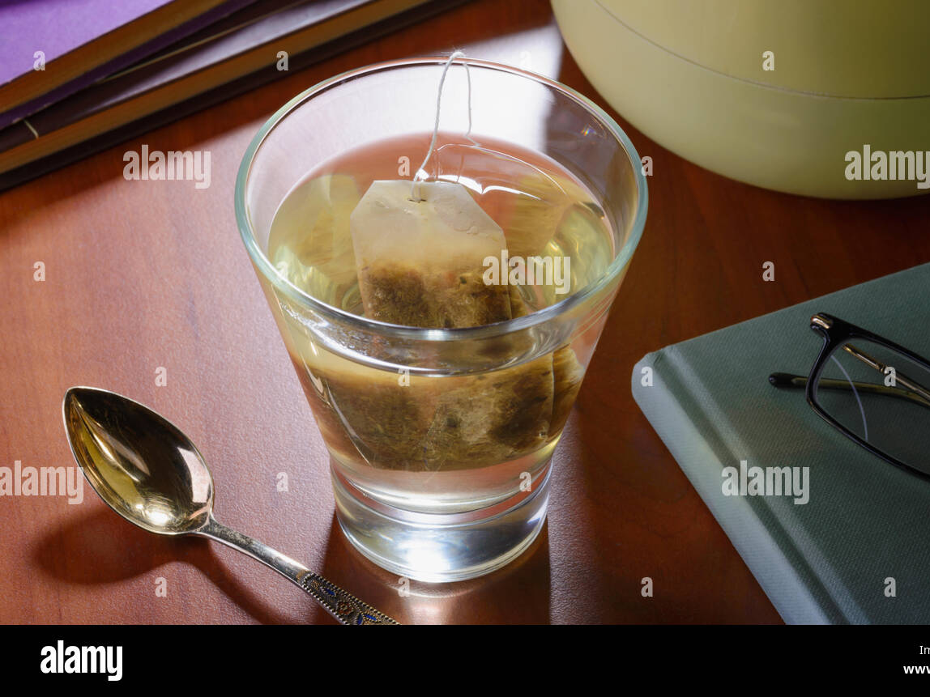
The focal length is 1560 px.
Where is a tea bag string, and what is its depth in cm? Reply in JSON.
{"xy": [435, 129], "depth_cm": 31.2}
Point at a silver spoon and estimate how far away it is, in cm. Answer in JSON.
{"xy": [172, 486], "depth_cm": 32.0}
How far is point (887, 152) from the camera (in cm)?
35.4
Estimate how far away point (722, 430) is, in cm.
32.6
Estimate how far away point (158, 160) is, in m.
0.39
